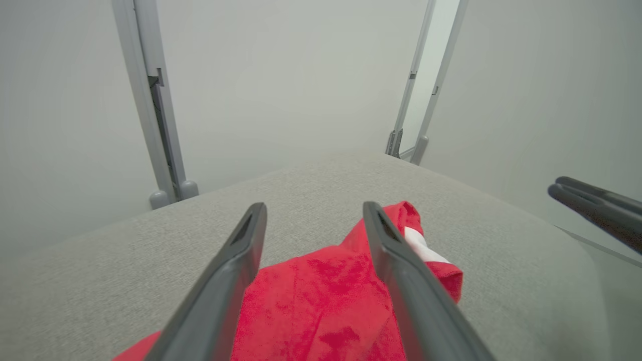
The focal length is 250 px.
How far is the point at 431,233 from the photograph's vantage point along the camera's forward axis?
1.135 feet

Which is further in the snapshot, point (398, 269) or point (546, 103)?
point (546, 103)

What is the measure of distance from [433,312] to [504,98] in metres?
0.94

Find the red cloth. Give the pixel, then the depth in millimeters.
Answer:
(321, 301), 176 millimeters

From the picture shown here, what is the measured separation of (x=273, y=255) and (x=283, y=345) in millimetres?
122

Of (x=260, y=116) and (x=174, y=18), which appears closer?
(x=174, y=18)

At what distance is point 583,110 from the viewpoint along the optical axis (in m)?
0.64

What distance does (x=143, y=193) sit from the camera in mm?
556

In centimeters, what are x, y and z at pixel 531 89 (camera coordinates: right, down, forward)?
(61.6, -29.8, 70.1)

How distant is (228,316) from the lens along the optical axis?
0.07m

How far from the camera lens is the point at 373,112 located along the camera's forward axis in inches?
41.85

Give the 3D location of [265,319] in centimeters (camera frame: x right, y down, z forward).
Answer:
(-3.7, 8.4, 16.1)

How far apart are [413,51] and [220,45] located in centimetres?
87.3

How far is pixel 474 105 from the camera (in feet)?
2.70

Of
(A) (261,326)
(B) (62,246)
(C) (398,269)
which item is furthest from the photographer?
(B) (62,246)

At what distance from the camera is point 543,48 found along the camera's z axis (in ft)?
2.14

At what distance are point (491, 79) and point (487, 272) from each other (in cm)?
73.6

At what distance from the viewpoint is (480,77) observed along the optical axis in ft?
2.59
